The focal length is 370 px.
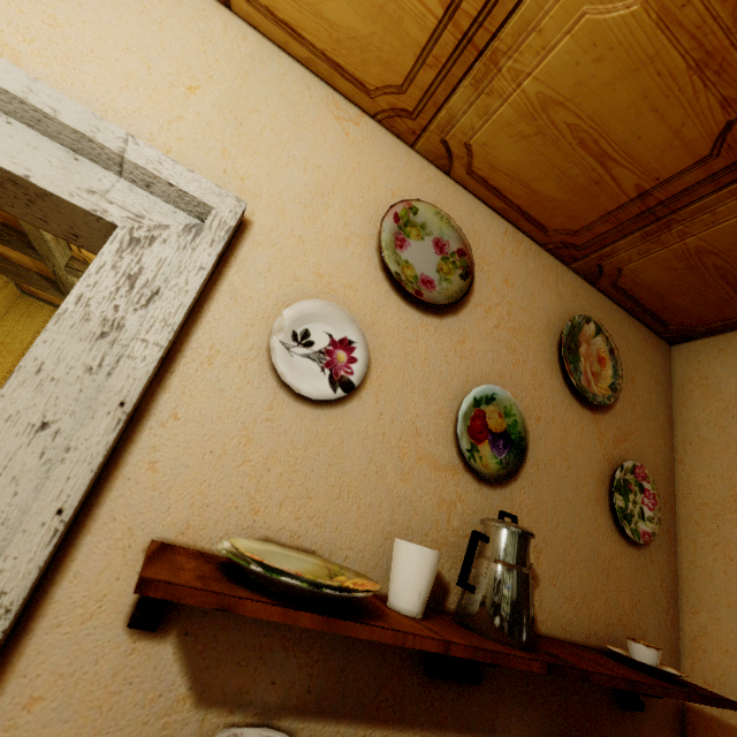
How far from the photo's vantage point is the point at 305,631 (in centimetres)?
81

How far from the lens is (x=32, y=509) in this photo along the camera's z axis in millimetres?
614

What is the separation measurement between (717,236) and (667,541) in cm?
118

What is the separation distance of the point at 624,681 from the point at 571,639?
0.35 metres

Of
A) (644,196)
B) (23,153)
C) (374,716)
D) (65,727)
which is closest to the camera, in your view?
(65,727)

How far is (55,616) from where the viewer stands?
0.64 meters

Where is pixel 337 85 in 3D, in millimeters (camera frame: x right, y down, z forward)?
(-99, -921, 1200)

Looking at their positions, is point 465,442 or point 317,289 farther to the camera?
point 465,442

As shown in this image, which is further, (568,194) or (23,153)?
(568,194)

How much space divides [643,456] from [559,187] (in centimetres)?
114

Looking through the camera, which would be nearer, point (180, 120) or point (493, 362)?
point (180, 120)

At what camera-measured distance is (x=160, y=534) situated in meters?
0.74

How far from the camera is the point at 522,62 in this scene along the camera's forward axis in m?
1.01

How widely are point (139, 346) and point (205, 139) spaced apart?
0.60m

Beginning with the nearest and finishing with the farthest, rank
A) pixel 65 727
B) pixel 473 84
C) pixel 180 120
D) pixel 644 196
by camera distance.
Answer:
pixel 65 727 < pixel 180 120 < pixel 473 84 < pixel 644 196

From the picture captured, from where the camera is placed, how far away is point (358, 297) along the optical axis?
1075 mm

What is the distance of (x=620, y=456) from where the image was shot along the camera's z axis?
1471mm

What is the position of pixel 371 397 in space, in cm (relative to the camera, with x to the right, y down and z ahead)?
(1, 8, 102)

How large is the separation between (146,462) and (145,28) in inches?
43.6

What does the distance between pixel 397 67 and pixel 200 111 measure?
590 millimetres

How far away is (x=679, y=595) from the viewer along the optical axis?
144cm

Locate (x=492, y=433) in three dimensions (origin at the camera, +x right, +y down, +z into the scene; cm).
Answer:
(40, 21, 118)

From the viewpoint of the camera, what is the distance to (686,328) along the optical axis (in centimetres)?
173
